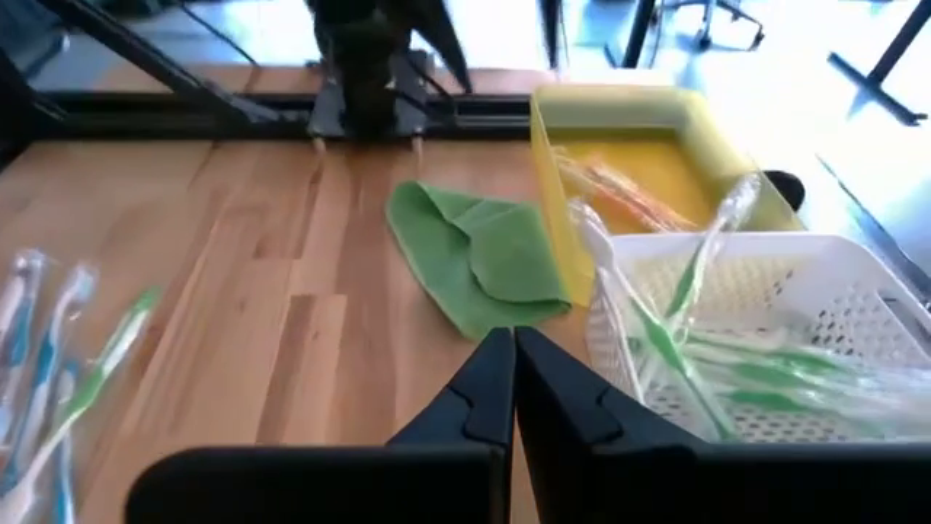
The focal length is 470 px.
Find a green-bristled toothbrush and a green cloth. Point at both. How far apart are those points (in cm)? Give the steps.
Green-bristled toothbrush: pixel (134, 318), depth ≈ 35.3 cm
Green cloth: pixel (473, 242), depth ≈ 41.0 cm
Gap across the image ≈ 26.3 cm
Depth gap = 41.0 - 35.3 = 5.7 cm
Distance = √(gap across the image² + depth gap²) = √(26.3² + 5.7²) = 26.9 cm
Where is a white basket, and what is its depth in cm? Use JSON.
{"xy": [806, 274], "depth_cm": 34.3}
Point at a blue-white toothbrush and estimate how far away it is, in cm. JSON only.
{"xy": [76, 293], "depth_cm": 36.1}
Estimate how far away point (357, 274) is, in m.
0.397
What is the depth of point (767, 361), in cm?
27.9
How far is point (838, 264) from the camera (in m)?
0.328
